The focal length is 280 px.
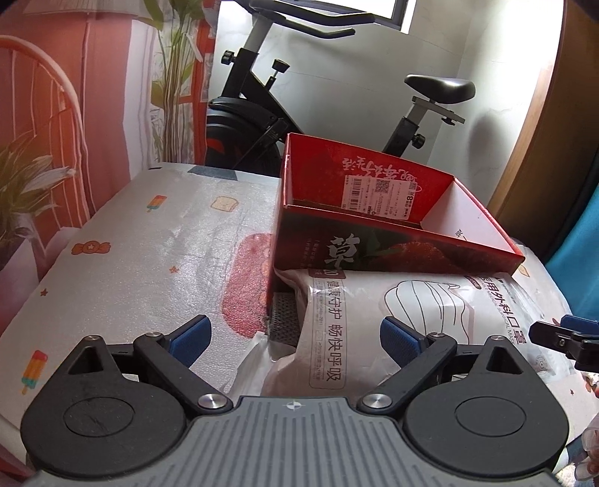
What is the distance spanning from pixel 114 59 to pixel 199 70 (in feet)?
1.14

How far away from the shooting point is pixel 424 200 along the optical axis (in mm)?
457

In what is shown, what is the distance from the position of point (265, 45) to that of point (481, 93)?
2.813 ft

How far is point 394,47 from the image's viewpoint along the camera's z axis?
2.817 feet

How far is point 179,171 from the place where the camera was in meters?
0.50

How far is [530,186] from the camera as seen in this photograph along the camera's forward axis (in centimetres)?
55.8

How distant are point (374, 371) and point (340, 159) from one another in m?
0.34

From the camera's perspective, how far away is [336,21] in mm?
488

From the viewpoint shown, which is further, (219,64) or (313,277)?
(219,64)

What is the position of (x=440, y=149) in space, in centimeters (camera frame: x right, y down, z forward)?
(62.6, -43.9, 103.0)

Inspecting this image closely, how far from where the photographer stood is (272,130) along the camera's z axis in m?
0.84

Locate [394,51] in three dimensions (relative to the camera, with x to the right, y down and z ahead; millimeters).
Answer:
(401, -814, 869)

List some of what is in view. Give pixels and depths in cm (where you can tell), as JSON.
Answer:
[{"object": "red box", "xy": [393, 251], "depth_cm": 25.1}, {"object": "white plastic mask packet", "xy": [404, 318]}]

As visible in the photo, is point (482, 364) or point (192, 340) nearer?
point (482, 364)

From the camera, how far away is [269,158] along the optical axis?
908 mm

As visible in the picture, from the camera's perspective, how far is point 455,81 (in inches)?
25.21

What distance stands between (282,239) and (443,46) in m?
1.20

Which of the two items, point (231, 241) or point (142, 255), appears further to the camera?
point (231, 241)
